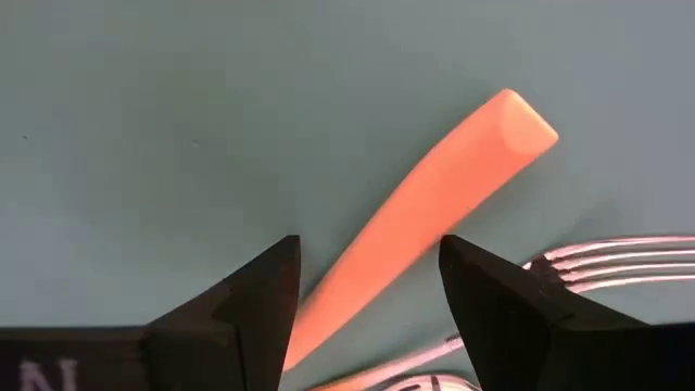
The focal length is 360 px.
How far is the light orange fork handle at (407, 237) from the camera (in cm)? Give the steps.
Physical size ≈ 2.0 cm
Opposite edges: (381, 206), (422, 254)
Size in the image = √((422 − 381)² + (254 − 206)²) = 63 px
Distance from the camera = focal length × physical size / size in the image = 360 × 2.0 / 63 = 11.4 cm
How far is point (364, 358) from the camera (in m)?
0.138
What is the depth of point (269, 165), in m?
0.104
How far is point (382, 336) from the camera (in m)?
0.133
